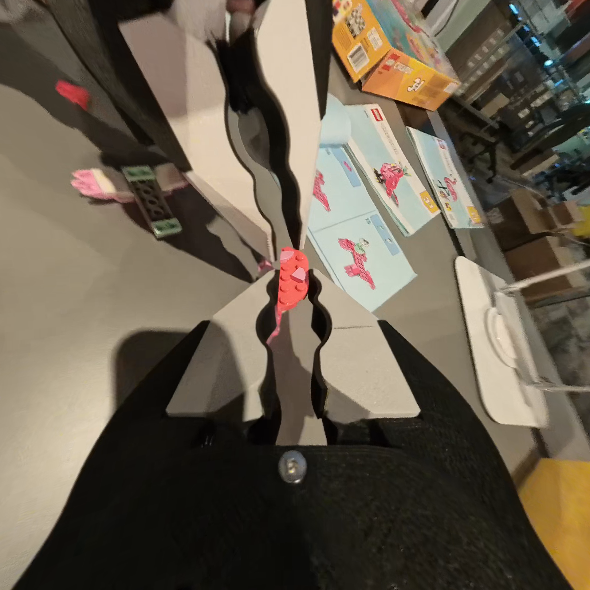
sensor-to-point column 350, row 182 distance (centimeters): 29.3
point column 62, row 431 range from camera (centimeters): 11.6
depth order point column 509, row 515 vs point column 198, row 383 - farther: point column 198, row 383
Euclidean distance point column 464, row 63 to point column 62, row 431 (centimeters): 408.3
